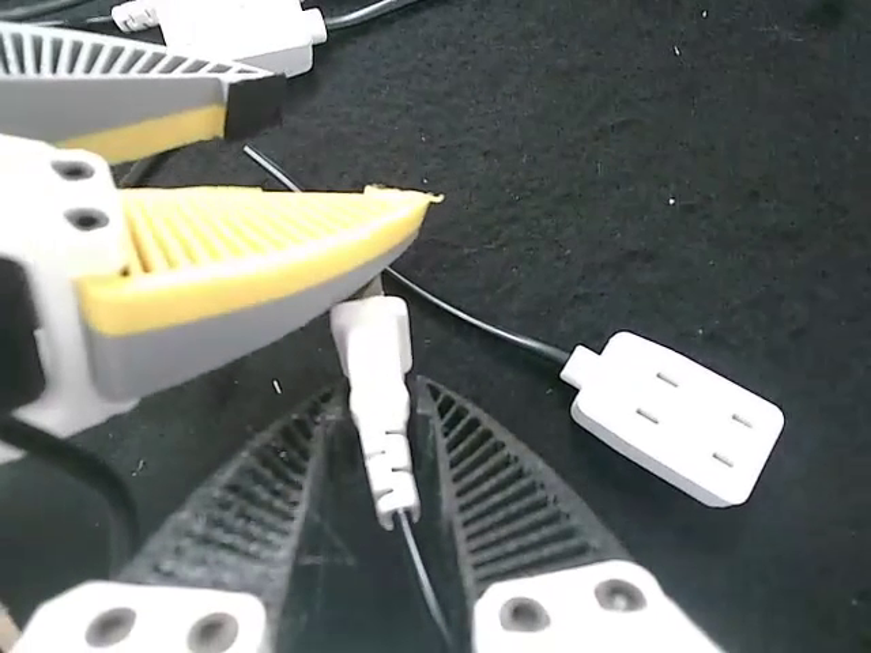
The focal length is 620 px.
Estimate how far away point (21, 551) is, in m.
0.182
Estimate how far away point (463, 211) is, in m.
0.210
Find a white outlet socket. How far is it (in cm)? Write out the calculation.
Position in the image: (677, 418)
Opposite edges: (639, 463), (694, 362)
Size in the image = √((694 − 639)² + (463 − 362)²) = 115 px
Actual size ≈ 3.1 cm
Depth = focal length × actual size ÷ size in the image = 620 × 3.1 ÷ 115 = 16.7 cm
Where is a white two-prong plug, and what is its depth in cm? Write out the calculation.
Position in the image: (374, 369)
Opposite edges: (364, 299), (416, 518)
Size in the image = √((416 − 364)² + (518 − 299)²) = 225 px
Actual size ≈ 4.3 cm
Depth = focal length × actual size ÷ size in the image = 620 × 4.3 ÷ 225 = 11.8 cm
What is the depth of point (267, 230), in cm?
9.8
